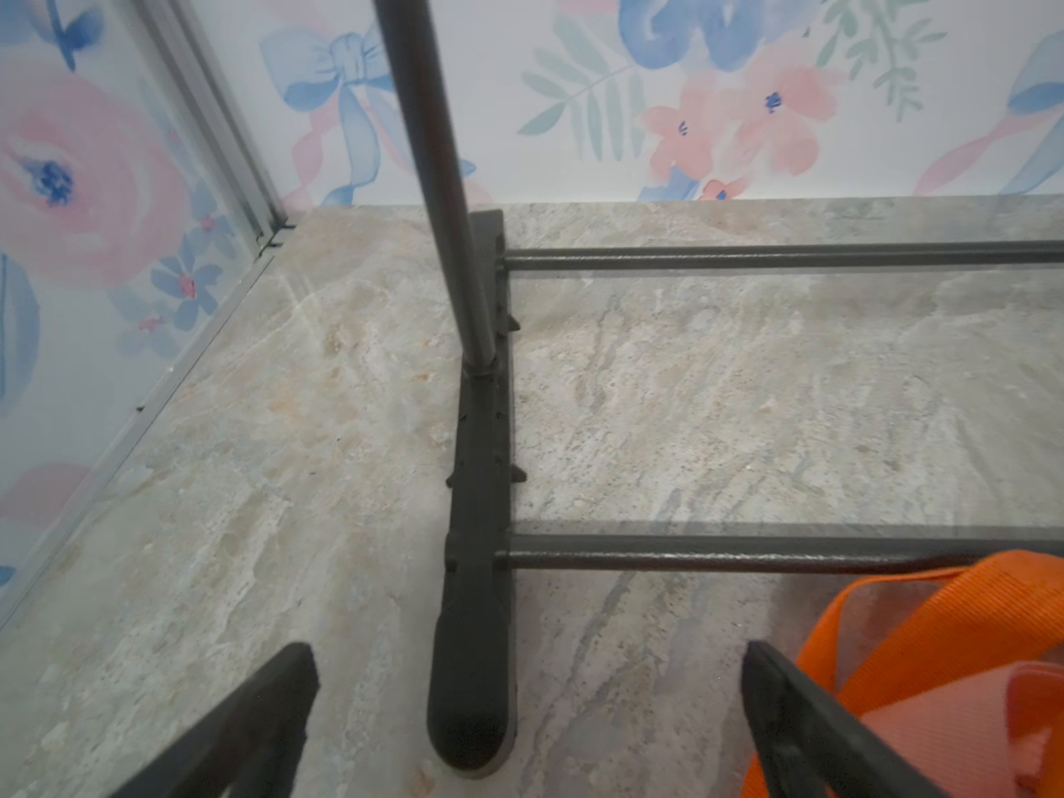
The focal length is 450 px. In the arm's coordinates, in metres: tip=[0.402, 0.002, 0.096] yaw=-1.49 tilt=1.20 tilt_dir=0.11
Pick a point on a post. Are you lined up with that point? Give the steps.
Post: pixel (430, 137)
Where the gripper would land if lowered vertically: (548, 730)
Error right in the picture: about -0.029 m
Error up in the picture: about 0.132 m
Picture right, in the arm's axes = (cos(yaw), sin(yaw)) = (cos(-1.49), sin(-1.49)) = (0.081, -0.997)
Picture up, in the arm's axes = (-sin(yaw), cos(yaw)) = (0.997, 0.081)
Move = error right * picture right + error up * picture up = -0.029 * (0.081, -0.997) + 0.132 * (0.997, 0.081) = (0.129, 0.040) m
Target = tip + move = (0.402, 0.002) + (0.129, 0.040) = (0.531, 0.042) m
Length of the move = sqrt(0.129^2 + 0.040^2) = 0.135 m
Lined up (within 0.02 m)? 0.135 >= 0.02, so no
